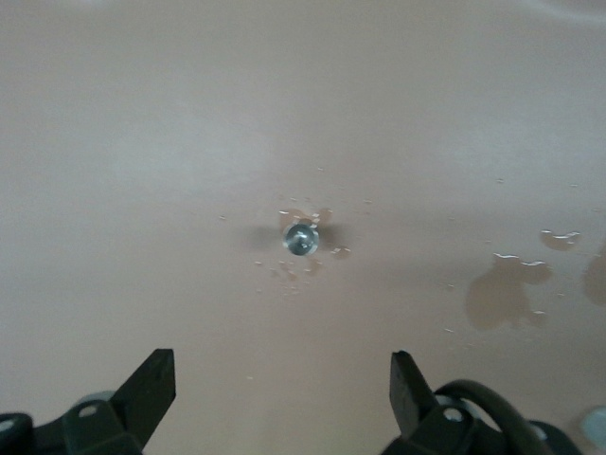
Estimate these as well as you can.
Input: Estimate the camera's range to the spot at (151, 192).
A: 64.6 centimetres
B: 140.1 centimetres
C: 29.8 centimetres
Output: A
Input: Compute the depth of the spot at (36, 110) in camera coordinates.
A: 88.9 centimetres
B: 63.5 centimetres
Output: B
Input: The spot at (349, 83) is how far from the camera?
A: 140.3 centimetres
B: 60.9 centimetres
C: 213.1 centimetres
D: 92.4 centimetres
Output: B
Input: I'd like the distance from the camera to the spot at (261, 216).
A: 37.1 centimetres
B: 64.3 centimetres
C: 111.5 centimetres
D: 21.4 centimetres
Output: B
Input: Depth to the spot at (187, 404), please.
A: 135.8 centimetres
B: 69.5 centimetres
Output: B
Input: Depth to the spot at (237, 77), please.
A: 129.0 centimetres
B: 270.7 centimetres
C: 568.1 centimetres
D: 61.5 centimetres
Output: D
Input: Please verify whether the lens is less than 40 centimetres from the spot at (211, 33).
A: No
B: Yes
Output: A
